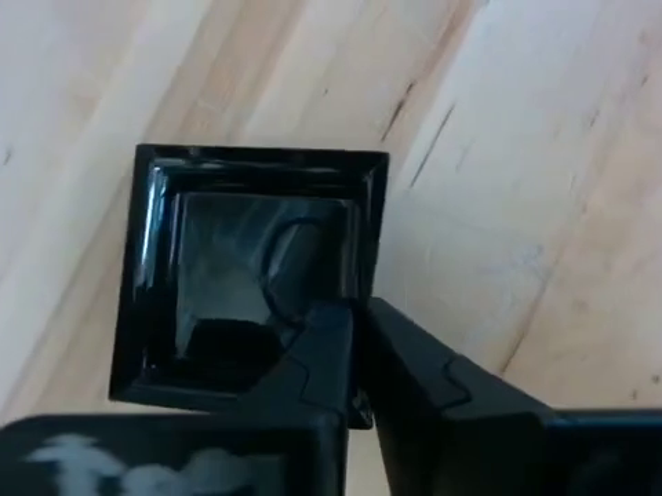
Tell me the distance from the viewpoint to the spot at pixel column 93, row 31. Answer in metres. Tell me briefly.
Somewhere near 0.131 m.
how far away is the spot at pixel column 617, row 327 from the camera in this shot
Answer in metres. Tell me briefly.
Roughly 0.109 m from the viewpoint.
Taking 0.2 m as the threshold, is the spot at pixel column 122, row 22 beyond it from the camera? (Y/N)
N
